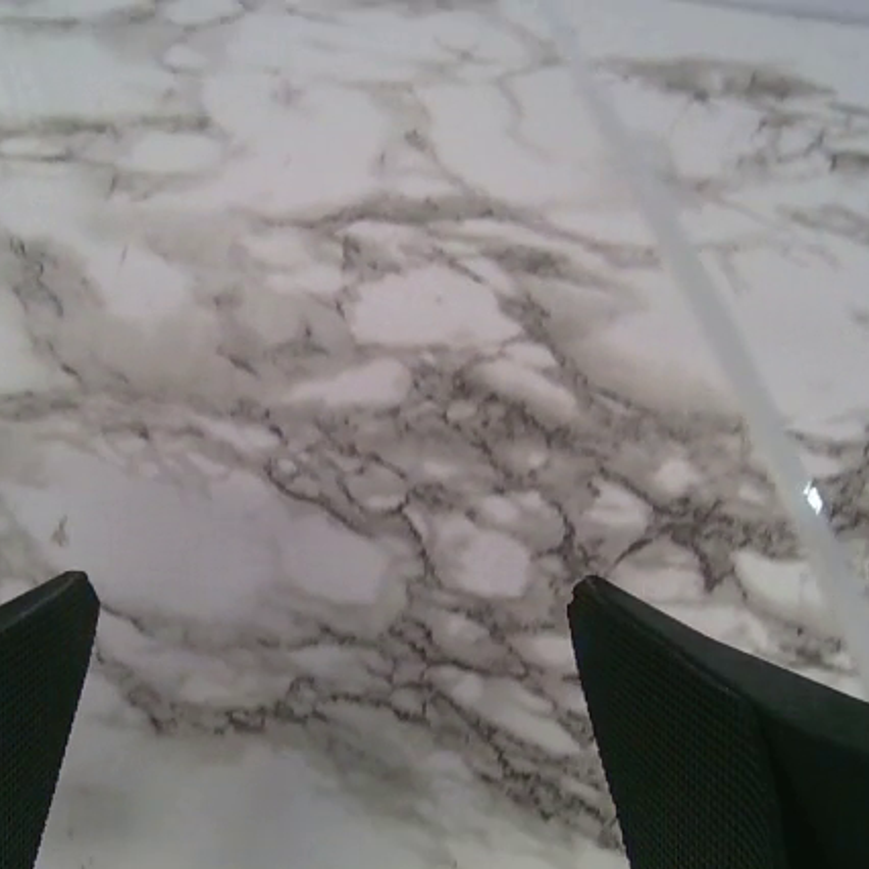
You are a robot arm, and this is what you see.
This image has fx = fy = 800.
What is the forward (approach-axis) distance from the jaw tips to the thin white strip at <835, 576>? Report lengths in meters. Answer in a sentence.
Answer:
Depth-wise, along the approach, the thin white strip at <835, 576> lies in front of the fingers by 0.046 m.
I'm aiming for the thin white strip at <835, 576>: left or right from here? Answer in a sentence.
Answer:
The thin white strip at <835, 576> is positioned to the gripper's right.
